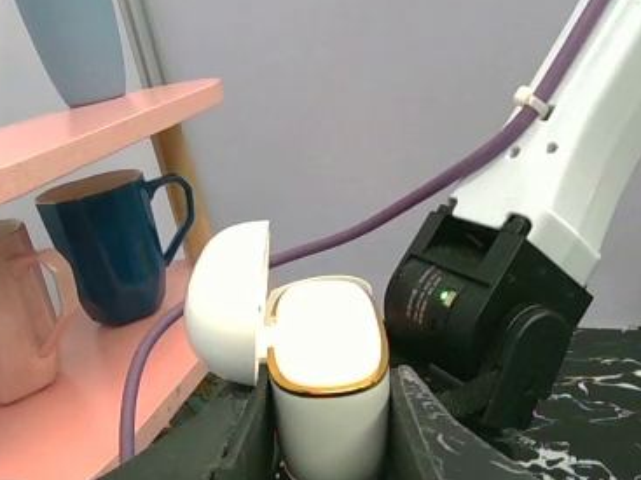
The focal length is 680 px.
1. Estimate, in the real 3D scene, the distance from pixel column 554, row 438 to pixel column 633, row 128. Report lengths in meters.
It comes to 0.392 m.
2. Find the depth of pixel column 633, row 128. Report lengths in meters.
Pixel column 633, row 128 sits about 0.303 m away.
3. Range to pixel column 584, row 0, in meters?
Its depth is about 0.327 m.
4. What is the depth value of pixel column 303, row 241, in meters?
The camera is 1.011 m from pixel column 303, row 241.
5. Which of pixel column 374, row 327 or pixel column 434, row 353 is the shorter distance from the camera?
Pixel column 374, row 327.
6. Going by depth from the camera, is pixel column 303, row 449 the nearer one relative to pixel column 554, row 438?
yes
